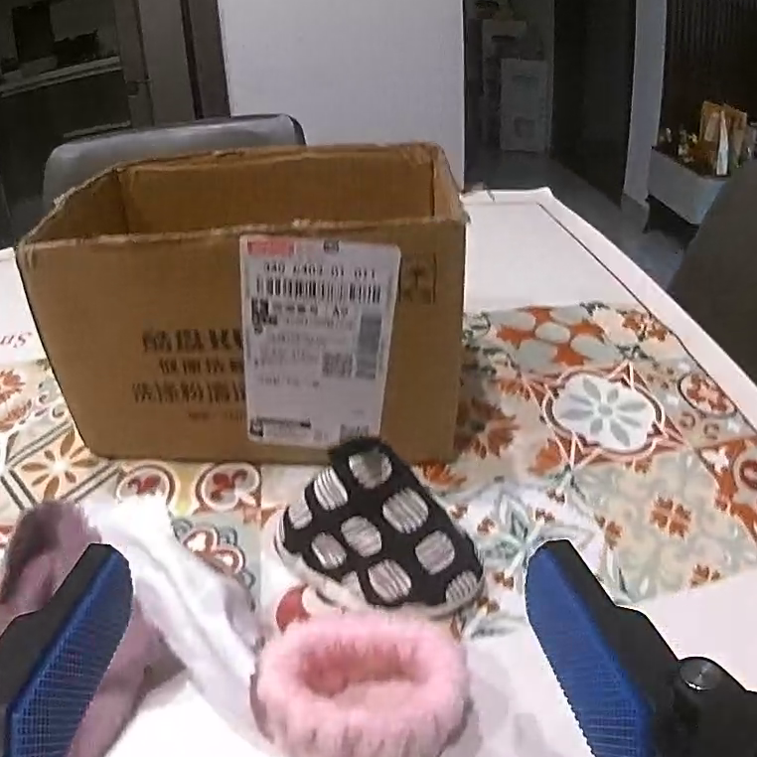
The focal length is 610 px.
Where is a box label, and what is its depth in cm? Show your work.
Location: (315, 302)
Edges: (244, 339), (389, 347)
Span in pixels = sqrt((389 - 244)**2 + (347 - 339)**2) = 145 px
Physical span ~ 7.1 cm
Depth = focal length * physical span / span in pixels = 610 * 7.1 / 145 = 29.9 cm
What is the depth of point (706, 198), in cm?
187.1
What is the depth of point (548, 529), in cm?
30.1
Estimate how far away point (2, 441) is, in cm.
39.1
